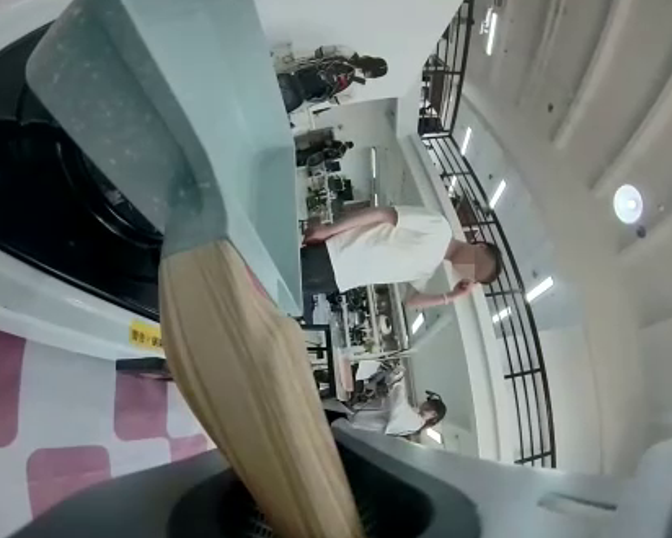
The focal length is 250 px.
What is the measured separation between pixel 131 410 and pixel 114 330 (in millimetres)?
124

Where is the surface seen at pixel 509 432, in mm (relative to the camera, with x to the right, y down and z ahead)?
(2373, 2056, 2436)

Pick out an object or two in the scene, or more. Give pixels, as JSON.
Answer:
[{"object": "black burner", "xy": [48, 196]}]

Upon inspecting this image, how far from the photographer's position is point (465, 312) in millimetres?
3352

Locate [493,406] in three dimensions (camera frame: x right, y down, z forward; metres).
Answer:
(2.167, 1.760, 2.672)

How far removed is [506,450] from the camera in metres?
2.332

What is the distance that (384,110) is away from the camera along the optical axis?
537.1cm

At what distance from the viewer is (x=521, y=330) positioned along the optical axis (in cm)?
330.2

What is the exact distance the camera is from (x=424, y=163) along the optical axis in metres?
4.648

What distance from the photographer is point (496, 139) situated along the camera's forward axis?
532.2cm

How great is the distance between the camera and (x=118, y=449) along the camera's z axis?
134mm

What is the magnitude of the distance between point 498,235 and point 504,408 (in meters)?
2.982

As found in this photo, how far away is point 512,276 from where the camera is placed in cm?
382.9

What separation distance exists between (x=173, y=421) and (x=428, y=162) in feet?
17.704
